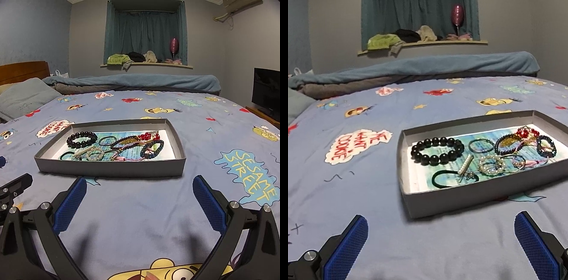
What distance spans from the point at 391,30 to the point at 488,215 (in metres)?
2.901

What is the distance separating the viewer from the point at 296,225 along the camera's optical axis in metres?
0.185

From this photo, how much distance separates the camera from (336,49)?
6.395 ft

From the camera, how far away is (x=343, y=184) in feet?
0.866

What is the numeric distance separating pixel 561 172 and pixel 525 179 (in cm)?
6.4

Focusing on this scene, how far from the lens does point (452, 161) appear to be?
0.928 feet

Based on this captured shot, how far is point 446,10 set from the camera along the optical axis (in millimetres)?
2386

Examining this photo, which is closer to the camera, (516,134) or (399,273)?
(399,273)

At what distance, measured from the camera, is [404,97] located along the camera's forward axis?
0.758 m

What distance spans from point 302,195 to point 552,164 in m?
0.370

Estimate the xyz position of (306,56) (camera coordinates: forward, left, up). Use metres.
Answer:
(1.784, 1.515, 1.091)

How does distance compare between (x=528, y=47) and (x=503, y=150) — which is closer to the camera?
(x=503, y=150)

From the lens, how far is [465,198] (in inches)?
7.25

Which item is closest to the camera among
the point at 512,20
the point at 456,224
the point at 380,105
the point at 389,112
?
the point at 456,224

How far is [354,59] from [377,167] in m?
2.223

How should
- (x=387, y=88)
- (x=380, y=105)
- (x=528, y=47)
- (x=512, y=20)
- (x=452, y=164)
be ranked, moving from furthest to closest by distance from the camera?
(x=528, y=47)
(x=512, y=20)
(x=387, y=88)
(x=380, y=105)
(x=452, y=164)

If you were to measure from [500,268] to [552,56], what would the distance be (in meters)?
2.341

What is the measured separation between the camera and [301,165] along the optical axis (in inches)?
13.05

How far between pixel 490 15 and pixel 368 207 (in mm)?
2573

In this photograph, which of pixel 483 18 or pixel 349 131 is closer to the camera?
pixel 349 131

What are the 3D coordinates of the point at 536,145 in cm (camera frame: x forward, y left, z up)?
(29.2, -19.3, -0.6)

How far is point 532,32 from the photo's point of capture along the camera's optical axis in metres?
1.931

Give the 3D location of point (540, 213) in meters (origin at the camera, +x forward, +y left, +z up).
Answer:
(0.160, -0.121, -0.076)
